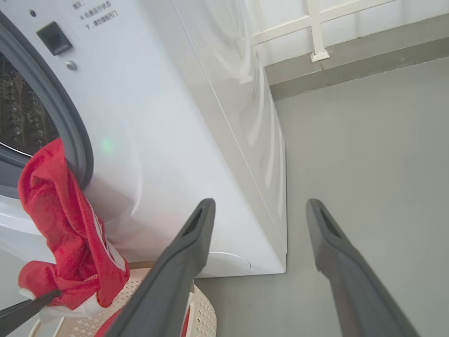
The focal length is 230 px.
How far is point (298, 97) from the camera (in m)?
0.980
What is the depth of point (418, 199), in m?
0.468
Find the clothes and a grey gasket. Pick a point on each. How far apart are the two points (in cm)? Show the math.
Clothes: at (66, 224), depth ≈ 30.5 cm
Grey gasket: at (66, 140), depth ≈ 25.7 cm
Difference across the image ≈ 11.0 cm
Depth difference = 30.5 − 25.7 = 4.8 cm
Total distance = √(difference across the image² + depth difference²) = √(11.0² + 4.8²) = 12.0 cm
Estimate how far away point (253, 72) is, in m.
0.445
